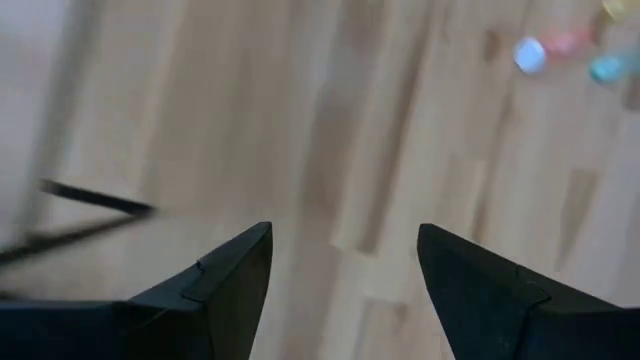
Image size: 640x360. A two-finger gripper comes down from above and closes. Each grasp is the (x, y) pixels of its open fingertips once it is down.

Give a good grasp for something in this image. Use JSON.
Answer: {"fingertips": [[519, 34], [531, 81]]}

